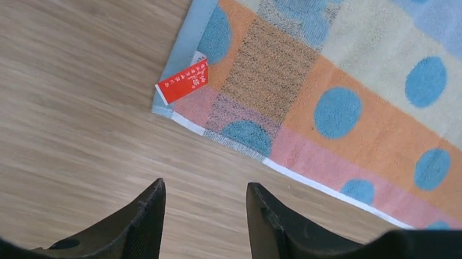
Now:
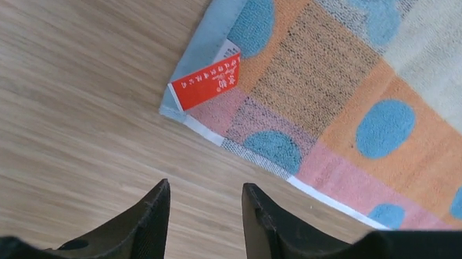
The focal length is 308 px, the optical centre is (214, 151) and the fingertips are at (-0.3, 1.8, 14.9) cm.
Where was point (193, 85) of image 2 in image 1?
[174, 84]
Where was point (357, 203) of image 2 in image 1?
[328, 180]
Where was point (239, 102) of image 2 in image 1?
[213, 99]
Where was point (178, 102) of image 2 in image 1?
[164, 98]
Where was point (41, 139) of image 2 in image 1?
[61, 140]
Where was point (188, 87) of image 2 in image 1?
[170, 86]
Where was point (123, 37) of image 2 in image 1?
[120, 57]
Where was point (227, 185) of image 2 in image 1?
[214, 170]
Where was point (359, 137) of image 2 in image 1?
[317, 121]
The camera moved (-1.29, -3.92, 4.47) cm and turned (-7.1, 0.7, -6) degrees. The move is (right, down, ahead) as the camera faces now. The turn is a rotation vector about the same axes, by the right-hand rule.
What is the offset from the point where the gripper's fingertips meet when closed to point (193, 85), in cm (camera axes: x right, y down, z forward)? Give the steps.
In image 1: (174, 84)
Lens distortion: small
Without the rotation = (174, 84) rotated by (7.1, -0.7, 6) degrees = (178, 38)
Shift in y = 38 - 85 = -47 px
Pixels from centre = 38 - 151 = -113 px
Depth = (focal length * move down - pixels from centre * move ahead) / shift = (308 * (-3.92) - (-113) * 4.47) / (-47) = (-1207.36 - (-505.11)) / (-47) = -702.25 / (-47) = 14.9 cm
Right of the camera = (x - centre x) * depth / focal length = (193 - 214) * 14.9 / 308 = -1.0 cm
Down from the camera = (y - centre y) * depth / focal length = (85 - 151) * 14.9 / 308 = -3.2 cm
Offset = (right, down, depth) - fingertips = (-1.0, -3.2, 14.9) - (-0.3, 1.8, 14.9) = (-0.7, -5.0, 0.0) cm
Would the fingertips close on that exact spot? no
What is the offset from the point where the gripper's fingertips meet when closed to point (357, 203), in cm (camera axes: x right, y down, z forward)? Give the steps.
In image 1: (328, 180)
Lens distortion: small
Without the rotation = (328, 180) rotated by (7.1, -0.7, 6) degrees = (321, 153)
Shift in y = 153 - 203 = -50 px
Pixels from centre = 153 - 151 = 2 px
Depth = (focal length * move down - pixels from centre * move ahead) / shift = (308 * (-3.92) - 2 * 4.47) / (-50) = (-1207.36 - 8.94) / (-50) = -1216.3 / (-50) = 24.3 cm
Right of the camera = (x - centre x) * depth / focal length = (357 - 214) * 24.3 / 308 = 11.3 cm
Down from the camera = (y - centre y) * depth / focal length = (203 - 151) * 24.3 / 308 = 4.1 cm
Offset = (right, down, depth) - fingertips = (11.3, 4.1, 24.3) - (-0.3, 1.8, 14.9) = (11.6, 2.3, 9.4) cm
Would the fingertips close on that exact spot? no
